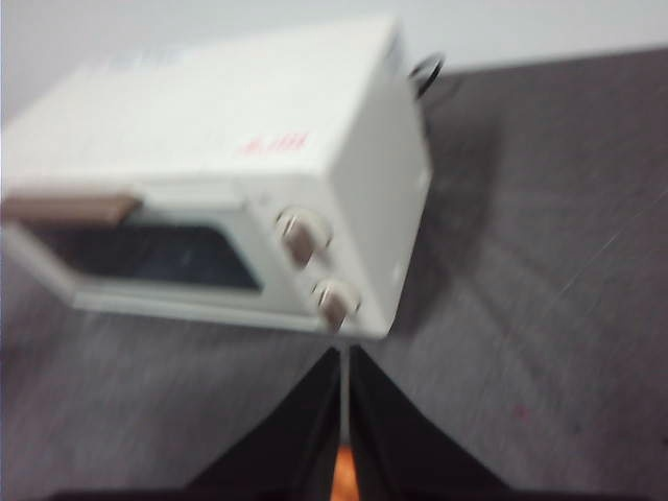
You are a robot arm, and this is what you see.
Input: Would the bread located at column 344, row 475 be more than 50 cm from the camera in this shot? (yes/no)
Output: No
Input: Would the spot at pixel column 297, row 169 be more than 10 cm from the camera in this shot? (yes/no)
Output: Yes
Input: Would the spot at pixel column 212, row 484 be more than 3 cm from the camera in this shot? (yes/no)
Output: Yes
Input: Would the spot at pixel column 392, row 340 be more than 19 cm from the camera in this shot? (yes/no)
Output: Yes
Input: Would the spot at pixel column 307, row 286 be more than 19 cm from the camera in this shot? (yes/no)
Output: Yes
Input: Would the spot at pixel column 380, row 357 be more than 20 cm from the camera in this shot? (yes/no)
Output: Yes
